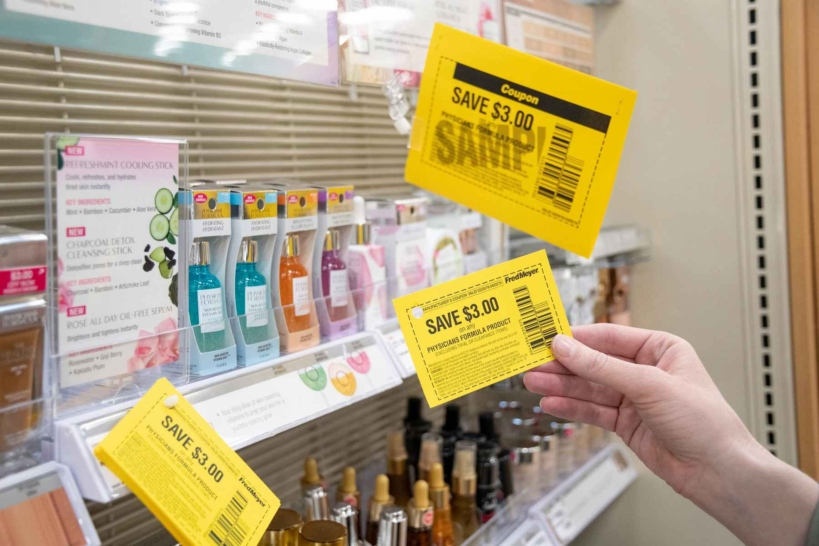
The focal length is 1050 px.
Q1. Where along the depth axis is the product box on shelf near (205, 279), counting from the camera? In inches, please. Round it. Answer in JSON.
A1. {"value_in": 32}

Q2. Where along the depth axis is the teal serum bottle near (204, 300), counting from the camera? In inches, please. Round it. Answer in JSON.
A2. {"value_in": 32}

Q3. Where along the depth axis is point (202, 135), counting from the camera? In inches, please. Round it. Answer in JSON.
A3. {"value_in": 40}

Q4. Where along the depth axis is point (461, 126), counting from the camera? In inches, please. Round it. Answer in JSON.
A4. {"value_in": 35}

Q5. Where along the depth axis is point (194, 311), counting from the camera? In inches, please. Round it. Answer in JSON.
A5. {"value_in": 31}

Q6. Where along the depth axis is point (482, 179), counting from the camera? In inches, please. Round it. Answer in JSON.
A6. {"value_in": 35}

